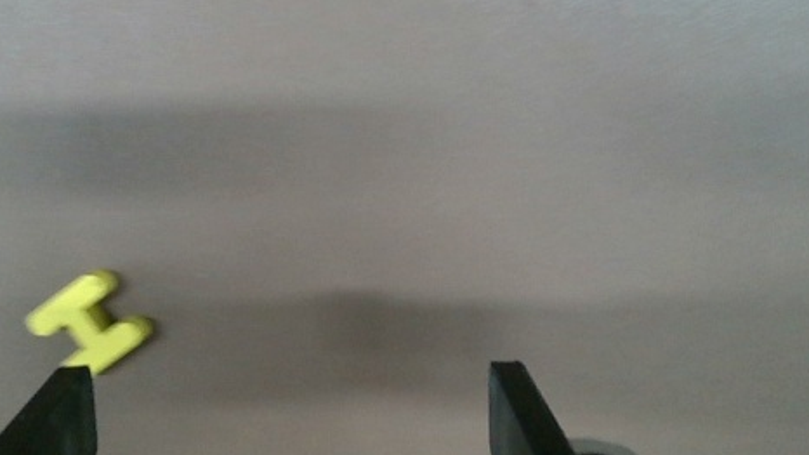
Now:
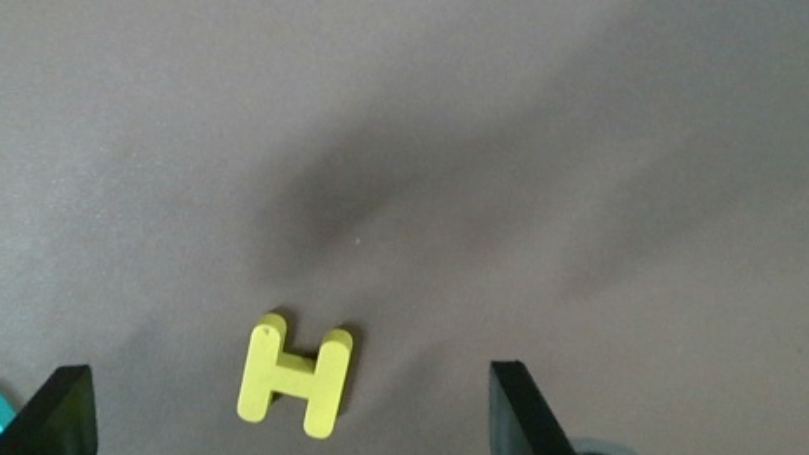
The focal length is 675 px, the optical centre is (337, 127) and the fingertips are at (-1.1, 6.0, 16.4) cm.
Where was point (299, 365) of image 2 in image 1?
[98, 319]
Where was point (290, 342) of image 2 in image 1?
[107, 300]
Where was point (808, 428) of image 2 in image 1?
out of view
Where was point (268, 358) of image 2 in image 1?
[78, 301]
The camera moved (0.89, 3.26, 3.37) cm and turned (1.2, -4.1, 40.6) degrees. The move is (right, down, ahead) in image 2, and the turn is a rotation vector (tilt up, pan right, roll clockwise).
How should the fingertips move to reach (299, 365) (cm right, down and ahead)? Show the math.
In image 1: (98, 319)
Lens distortion: small
Corrected for the turn = (98, 319) rotated by (-1.2, 4.1, -40.6) degrees = (330, 423)
Disparity in y = 423 - 365 = 58 px
Pixels from centre = 423 - 127 = 296 px
Depth = (focal length × move down - pixels from centre × move ahead) / disparity = (675 × 3.26 - 296 × 3.37) / 58 = (2200.5 - 997.52) / 58 = 1202.98 / 58 = 20.7 cm
Right of the camera = (x - centre x) × depth / focal length = (299 - 337) × 20.7 / 675 = -1.2 cm
Down from the camera = (y - centre y) × depth / focal length = (365 - 127) × 20.7 / 675 = 7.3 cm
From the fingertips = (right, down, depth) - fingertips = (-1.2, 7.3, 20.7) - (-1.1, 6.0, 16.4) = (-0.1, 1.3, 4.3) cm
Between the fingers? no
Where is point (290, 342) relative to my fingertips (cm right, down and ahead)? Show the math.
In image 1: (107, 300)
Lens distortion: small
Corrected for the turn = (107, 300) rotated by (-1.2, 4.1, -40.6) degrees = (324, 403)
Disparity in y = 403 - 342 = 61 px
Pixels from centre = 403 - 127 = 276 px
Depth = (focal length × move down - pixels from centre × move ahead) / disparity = (675 × 3.26 - 276 × 3.37) / 61 = (2200.5 - 930.12) / 61 = 1270.38 / 61 = 20.8 cm
Right of the camera = (x - centre x) × depth / focal length = (290 - 337) × 20.8 / 675 = -1.4 cm
Down from the camera = (y - centre y) × depth / focal length = (342 - 127) × 20.8 / 675 = 6.6 cm
From the fingertips = (right, down, depth) - fingertips = (-1.4, 6.6, 20.8) - (-1.1, 6.0, 16.4) = (-0.3, 0.6, 4.4) cm
Between the fingers? no
